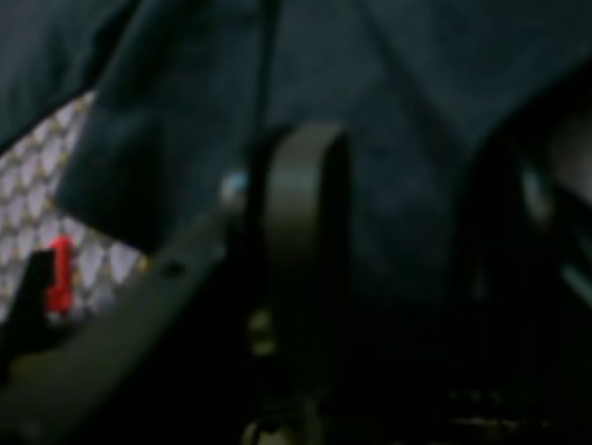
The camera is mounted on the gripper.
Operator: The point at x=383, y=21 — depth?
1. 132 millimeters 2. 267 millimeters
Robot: 1
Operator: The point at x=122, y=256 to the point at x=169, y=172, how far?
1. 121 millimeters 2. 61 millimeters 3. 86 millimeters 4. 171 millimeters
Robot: 2
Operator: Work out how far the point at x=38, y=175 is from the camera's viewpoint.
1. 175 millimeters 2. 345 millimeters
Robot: 2
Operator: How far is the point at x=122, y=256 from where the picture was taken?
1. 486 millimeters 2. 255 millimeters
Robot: 2
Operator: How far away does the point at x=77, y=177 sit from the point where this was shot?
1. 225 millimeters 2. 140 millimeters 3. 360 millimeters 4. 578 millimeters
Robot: 1
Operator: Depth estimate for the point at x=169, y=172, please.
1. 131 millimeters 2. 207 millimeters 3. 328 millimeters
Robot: 2
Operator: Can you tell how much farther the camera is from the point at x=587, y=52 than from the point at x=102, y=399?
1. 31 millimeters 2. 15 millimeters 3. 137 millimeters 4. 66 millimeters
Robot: 1
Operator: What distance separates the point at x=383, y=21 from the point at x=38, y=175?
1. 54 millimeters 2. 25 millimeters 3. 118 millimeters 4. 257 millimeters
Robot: 4
